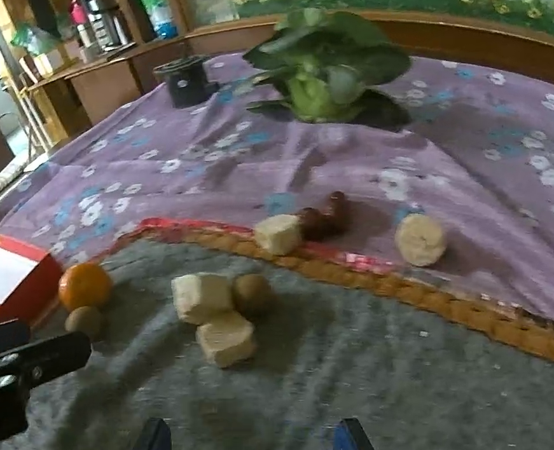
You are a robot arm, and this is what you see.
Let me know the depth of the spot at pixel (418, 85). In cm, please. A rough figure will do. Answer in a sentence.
From the viewpoint of this photo, the spot at pixel (418, 85) is 45 cm away.
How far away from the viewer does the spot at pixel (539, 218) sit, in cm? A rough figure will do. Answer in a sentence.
From the lens, the spot at pixel (539, 218) is about 23 cm away.
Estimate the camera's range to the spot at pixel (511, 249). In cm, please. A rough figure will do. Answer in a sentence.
Seen from the camera, the spot at pixel (511, 249) lies at a depth of 20 cm.
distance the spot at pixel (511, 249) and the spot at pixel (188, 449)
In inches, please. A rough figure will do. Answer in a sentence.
The distance separating the spot at pixel (511, 249) and the spot at pixel (188, 449) is roughly 8 in.
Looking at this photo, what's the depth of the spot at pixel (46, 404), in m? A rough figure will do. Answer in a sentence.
The spot at pixel (46, 404) is at a depth of 0.17 m.
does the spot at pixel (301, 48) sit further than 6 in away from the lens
yes
